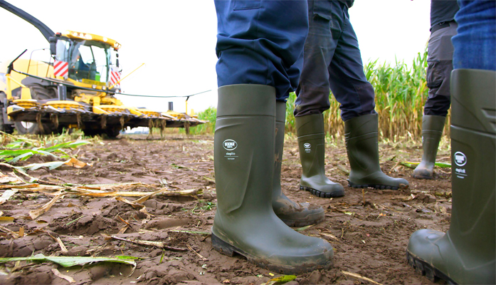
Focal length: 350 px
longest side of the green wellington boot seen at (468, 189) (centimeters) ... 39.7
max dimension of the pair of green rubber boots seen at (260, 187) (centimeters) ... 44.6
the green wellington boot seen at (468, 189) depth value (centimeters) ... 65.8
